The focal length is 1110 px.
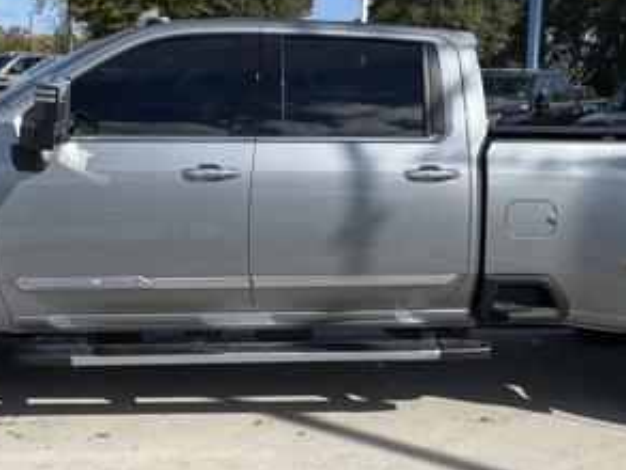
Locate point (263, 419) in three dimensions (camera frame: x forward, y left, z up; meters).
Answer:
(5.29, 0.23, -0.86)

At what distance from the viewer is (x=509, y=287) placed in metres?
5.08

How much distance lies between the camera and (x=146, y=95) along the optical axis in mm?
4893

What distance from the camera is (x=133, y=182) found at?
15.6 ft

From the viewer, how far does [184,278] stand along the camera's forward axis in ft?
16.0

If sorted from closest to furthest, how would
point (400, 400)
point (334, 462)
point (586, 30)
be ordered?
point (334, 462) → point (400, 400) → point (586, 30)

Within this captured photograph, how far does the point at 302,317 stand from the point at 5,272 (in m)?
1.30

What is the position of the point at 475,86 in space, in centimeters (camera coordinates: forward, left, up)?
(510, -75, 69)

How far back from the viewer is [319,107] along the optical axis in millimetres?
4985

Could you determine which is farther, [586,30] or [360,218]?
[586,30]

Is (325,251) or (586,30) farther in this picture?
(586,30)

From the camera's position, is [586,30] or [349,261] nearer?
[349,261]

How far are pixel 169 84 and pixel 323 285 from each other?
1.12 metres

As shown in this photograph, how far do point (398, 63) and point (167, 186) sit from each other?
1219mm

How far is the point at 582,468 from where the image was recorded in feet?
15.5

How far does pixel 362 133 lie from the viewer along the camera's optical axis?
196 inches

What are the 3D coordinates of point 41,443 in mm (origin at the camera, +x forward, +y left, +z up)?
(4970, 1180, -900)

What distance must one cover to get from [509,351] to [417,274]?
6.17ft

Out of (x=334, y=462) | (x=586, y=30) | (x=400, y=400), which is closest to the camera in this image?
(x=334, y=462)

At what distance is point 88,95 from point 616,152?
2.36m

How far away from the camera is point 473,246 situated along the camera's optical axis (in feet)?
16.4

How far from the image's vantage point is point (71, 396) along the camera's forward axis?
5.62 meters

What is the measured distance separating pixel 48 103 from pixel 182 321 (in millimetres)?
1149
